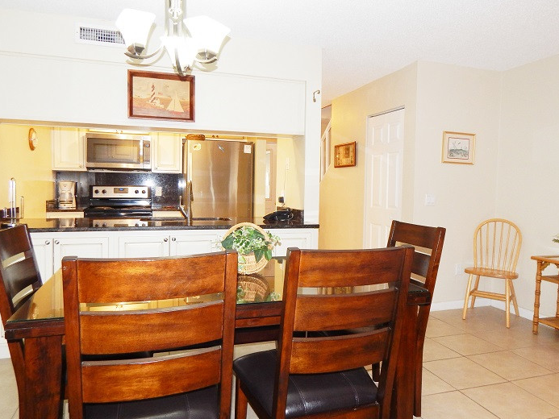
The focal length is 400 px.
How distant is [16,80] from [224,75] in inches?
60.9

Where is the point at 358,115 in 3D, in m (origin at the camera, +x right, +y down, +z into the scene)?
(1.02, -1.21, 5.17)

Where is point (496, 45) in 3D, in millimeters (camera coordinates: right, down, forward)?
(1896, -1434, 3469)

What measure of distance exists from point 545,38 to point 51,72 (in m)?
3.94

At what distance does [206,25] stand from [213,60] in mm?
189

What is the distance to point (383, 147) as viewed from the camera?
460 cm

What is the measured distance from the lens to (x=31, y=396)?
50.9 inches

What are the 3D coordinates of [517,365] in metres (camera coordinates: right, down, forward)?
(1.69, 1.11, 2.82)

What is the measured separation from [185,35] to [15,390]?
2285mm

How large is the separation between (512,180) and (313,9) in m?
2.74

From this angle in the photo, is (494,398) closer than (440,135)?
Yes

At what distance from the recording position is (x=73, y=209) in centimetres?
470

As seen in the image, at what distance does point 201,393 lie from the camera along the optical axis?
1406 millimetres

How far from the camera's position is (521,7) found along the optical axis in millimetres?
2721

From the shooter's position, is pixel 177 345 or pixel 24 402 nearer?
pixel 177 345

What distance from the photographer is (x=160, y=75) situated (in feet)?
10.9

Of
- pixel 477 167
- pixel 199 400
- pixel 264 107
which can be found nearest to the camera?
pixel 199 400

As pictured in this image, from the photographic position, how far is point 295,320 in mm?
1243

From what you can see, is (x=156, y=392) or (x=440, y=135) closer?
(x=156, y=392)

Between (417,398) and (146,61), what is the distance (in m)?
3.02

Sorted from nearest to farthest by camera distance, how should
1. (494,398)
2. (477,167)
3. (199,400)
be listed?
(199,400)
(494,398)
(477,167)

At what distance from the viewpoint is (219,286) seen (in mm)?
1165

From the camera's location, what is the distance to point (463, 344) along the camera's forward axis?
3.20 m
